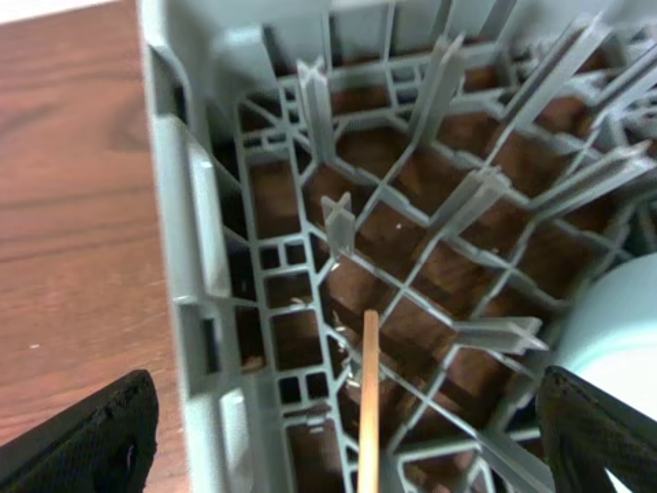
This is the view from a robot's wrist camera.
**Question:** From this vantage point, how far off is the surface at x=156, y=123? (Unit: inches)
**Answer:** 6.1 inches from the camera.

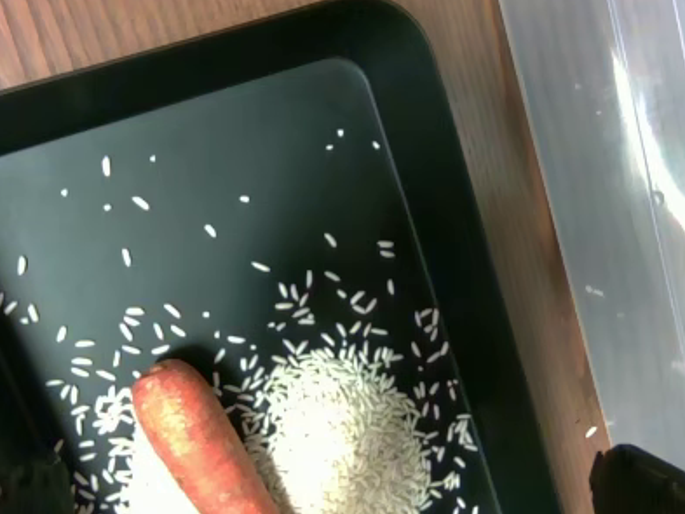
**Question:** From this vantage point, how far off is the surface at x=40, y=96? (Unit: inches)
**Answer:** 6.7 inches from the camera.

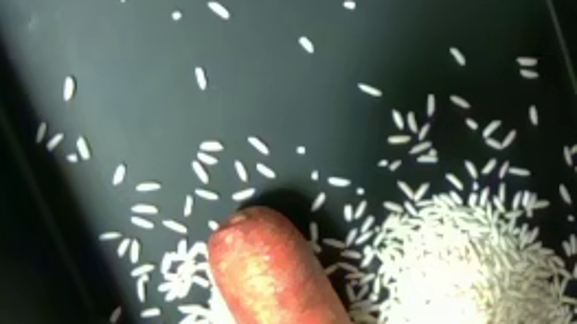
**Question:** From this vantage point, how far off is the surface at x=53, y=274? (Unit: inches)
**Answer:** 8.9 inches from the camera.

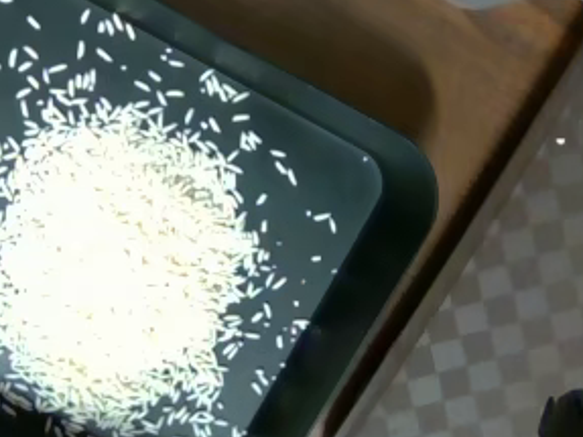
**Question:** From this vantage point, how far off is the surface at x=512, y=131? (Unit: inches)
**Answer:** 10.6 inches from the camera.

